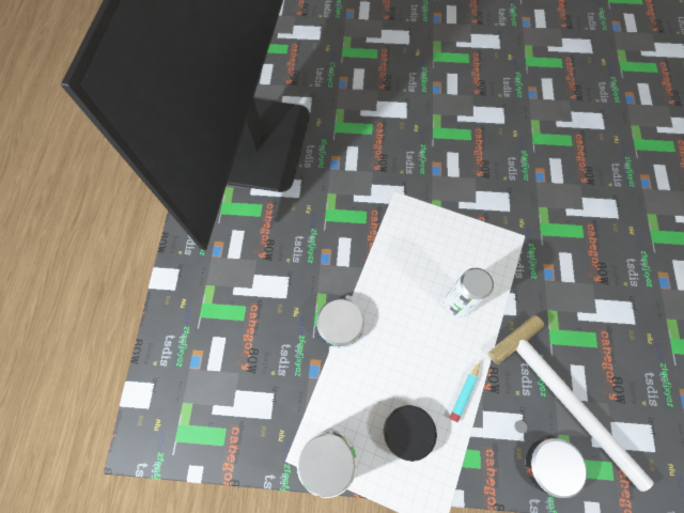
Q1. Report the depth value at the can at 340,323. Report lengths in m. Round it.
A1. The can at 340,323 has a depth from the camera of 0.77 meters.

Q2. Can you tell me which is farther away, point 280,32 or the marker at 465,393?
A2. Of point 280,32 and the marker at 465,393, the one farther from the camera is point 280,32.

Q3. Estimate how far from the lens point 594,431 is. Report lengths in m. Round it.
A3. From the lens, point 594,431 is about 0.71 meters away.

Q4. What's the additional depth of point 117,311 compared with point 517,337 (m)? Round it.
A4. Point 117,311 is farther from the camera than point 517,337 by 0.98 meters.

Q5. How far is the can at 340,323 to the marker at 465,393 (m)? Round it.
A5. Between the can at 340,323 and the marker at 465,393, the distance is 0.24 meters.

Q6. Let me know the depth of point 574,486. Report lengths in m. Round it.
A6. From the lens, point 574,486 is about 0.68 meters away.

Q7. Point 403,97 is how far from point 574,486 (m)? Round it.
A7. From point 574,486 to point 403,97 it is 0.81 meters.

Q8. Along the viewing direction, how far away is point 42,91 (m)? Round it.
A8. The distance between the lens and point 42,91 is 2.14 meters.

